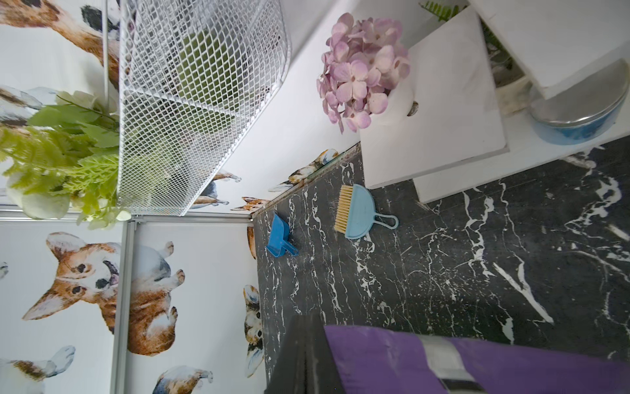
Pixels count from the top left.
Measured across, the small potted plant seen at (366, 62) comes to 8.7 cm.
